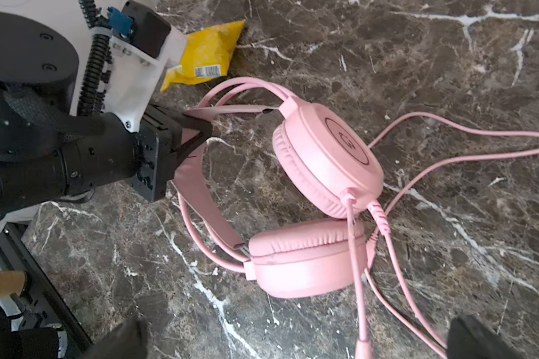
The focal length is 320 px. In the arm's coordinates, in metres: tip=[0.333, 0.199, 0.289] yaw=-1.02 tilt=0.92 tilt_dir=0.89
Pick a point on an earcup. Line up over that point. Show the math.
Earcup: pixel (306, 181)
Where the gripper would land: (400, 302)
Offset right in the picture ≈ -0.046 m
Offset up in the picture ≈ 0.086 m
Picture right, in the arm's axes = (cos(yaw), sin(yaw)) = (cos(-1.02), sin(-1.02)) = (0.523, -0.852)
Picture up, in the arm's axes = (-sin(yaw), cos(yaw)) = (0.852, 0.523)
Move = offset right · picture right + offset up · picture up = -0.046 · (0.523, -0.852) + 0.086 · (0.852, 0.523) = (0.049, 0.084) m
Target = tip + move = (0.333, 0.199) + (0.049, 0.084) = (0.382, 0.283) m
Distance to move = √(0.049² + 0.084²) = 0.097 m
Lined up before the move (within 0.02 m)? 0.097 ≥ 0.02, so no
